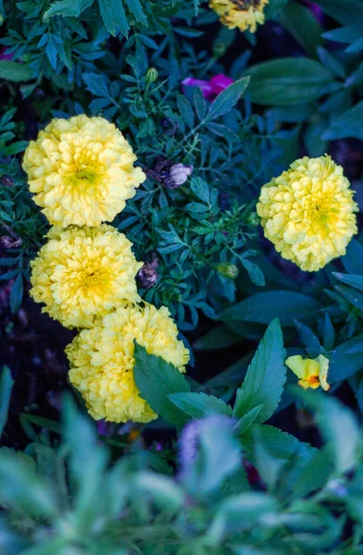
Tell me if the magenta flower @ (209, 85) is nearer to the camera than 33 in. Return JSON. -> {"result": true}
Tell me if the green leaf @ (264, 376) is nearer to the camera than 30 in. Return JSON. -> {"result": true}
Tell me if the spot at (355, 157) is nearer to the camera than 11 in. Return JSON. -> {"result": false}
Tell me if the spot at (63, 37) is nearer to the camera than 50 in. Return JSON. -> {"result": true}
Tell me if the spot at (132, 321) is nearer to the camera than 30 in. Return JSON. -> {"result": true}
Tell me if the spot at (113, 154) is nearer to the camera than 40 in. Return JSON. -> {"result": true}
